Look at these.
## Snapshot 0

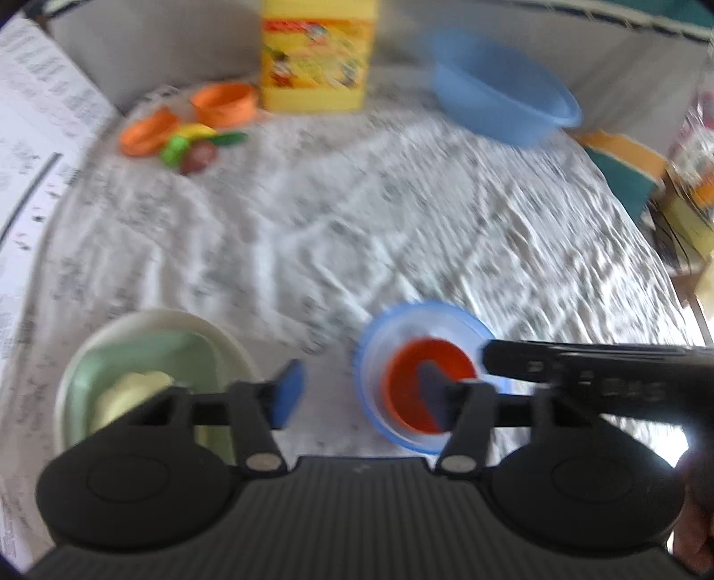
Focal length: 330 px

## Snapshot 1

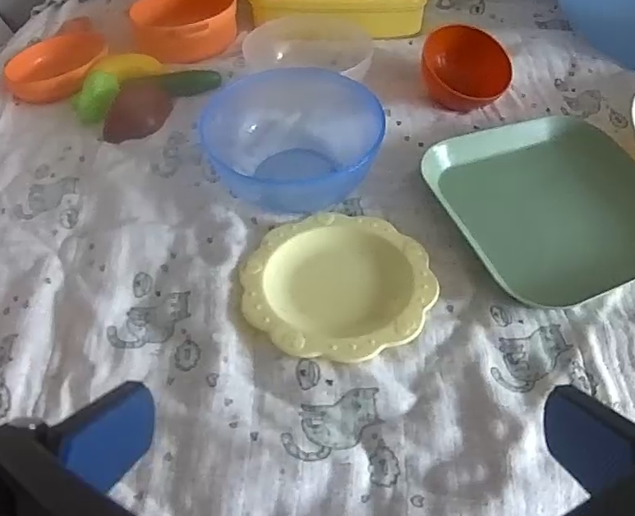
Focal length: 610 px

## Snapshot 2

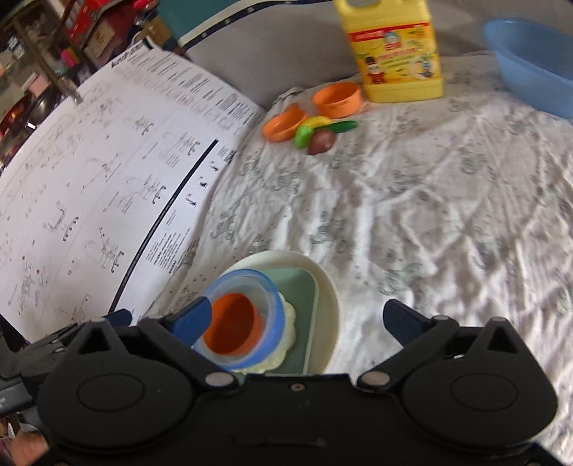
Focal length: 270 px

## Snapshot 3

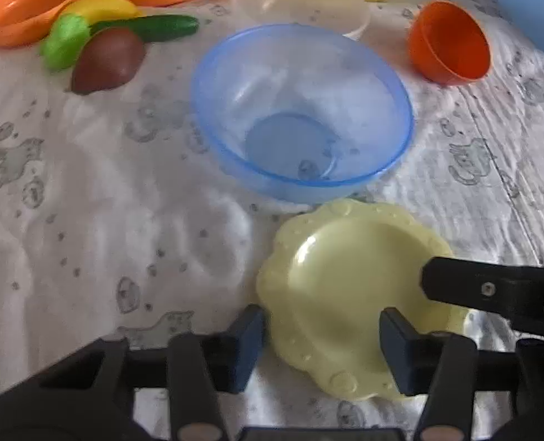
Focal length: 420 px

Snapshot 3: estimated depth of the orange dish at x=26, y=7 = 27.0 cm
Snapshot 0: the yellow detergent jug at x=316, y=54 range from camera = 35.9 cm
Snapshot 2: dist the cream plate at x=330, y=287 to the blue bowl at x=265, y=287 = 6.2 cm
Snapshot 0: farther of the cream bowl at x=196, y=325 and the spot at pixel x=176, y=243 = the spot at pixel x=176, y=243
